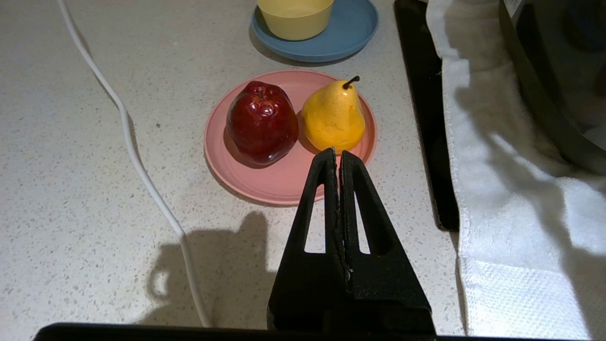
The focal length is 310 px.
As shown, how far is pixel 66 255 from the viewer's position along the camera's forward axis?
31.1 cm

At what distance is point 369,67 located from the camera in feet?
1.551

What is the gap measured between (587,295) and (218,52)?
54.6 centimetres

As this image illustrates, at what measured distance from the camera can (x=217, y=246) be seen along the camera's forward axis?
12.48 inches

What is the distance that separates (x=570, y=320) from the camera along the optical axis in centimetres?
27.5

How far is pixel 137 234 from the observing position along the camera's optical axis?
12.74 inches

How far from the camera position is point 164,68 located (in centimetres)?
46.7

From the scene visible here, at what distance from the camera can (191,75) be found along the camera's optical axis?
0.460 m

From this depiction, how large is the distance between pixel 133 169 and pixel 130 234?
0.084 m

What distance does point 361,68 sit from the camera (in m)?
0.473

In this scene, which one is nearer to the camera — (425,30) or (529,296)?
(529,296)

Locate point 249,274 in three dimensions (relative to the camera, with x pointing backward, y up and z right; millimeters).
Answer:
(-302, -98, -55)

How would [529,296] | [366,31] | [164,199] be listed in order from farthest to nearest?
[366,31] > [164,199] > [529,296]

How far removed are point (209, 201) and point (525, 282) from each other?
1.081 feet

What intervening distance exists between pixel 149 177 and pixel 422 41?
17.93 inches

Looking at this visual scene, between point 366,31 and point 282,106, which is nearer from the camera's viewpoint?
point 282,106

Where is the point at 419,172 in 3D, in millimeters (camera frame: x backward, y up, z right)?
(-367, 2, 136)

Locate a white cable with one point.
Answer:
[147, 181]
